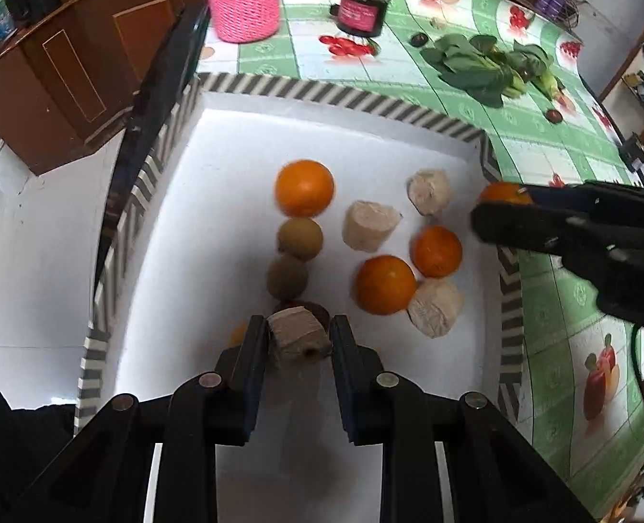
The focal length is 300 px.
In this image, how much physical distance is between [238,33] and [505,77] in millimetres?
302

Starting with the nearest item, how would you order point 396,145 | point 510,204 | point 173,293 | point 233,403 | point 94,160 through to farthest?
point 233,403, point 510,204, point 173,293, point 396,145, point 94,160

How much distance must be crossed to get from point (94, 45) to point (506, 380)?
141.9 centimetres

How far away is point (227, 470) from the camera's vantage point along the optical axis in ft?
0.41

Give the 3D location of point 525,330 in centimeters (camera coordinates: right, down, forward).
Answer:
(15.5, 5.3, 18.0)

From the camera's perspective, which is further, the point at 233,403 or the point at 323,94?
the point at 323,94

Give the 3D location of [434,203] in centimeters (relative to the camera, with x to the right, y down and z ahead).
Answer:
(7.3, -3.6, 17.7)

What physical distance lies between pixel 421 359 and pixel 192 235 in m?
0.15

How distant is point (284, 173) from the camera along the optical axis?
0.16 m

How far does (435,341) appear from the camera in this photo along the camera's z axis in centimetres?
16.5

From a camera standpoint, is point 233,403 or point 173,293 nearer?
point 233,403

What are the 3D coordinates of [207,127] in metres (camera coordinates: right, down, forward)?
(-0.083, -0.099, 0.191)

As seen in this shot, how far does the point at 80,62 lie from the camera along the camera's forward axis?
659 mm

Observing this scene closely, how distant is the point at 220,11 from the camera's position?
0.21 m

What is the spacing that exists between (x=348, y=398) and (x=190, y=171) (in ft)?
0.55

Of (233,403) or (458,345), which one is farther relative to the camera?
(458,345)

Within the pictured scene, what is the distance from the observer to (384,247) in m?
0.18

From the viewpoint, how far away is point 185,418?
0.06 metres

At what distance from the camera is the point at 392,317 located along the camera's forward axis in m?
0.17

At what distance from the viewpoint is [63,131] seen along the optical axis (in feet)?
2.71

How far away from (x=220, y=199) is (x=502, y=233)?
0.512 feet

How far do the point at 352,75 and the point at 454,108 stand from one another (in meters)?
0.11

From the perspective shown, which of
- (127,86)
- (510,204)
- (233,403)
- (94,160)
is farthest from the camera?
(94,160)
